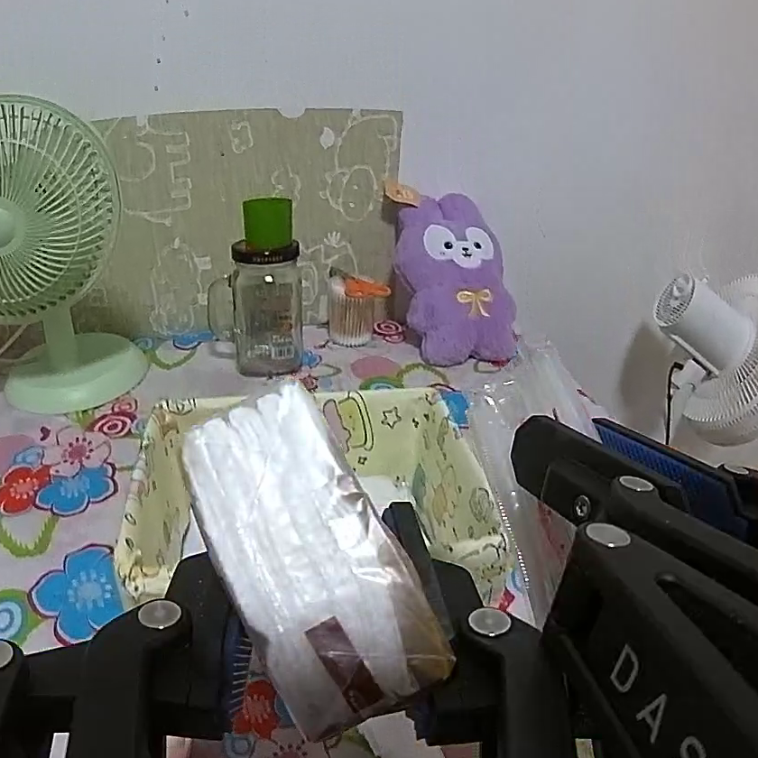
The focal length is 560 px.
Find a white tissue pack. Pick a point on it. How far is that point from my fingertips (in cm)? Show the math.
Where the fingertips would meet: pixel (317, 512), depth ≈ 13.1 cm
White tissue pack: pixel (314, 550), depth ≈ 7.6 cm
Ahead = object depth − fingertip depth = 7.6 − 13.1 = -5.5 cm
Right of the fingertips ≈ 0.0 cm
Down from the fingertips ≈ -0.9 cm
Total distance = √(ahead² + right² + down²) = √((-5.5)² + 0.0² + (-0.9)²) = 5.6 cm
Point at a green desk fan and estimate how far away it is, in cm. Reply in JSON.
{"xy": [16, 244], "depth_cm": 41.4}
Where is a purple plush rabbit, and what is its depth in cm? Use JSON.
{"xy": [454, 284], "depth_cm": 62.1}
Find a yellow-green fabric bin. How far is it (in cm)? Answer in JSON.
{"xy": [431, 451], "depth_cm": 36.6}
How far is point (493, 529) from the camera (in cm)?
26.3
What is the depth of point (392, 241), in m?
0.719
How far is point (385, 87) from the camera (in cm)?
62.6
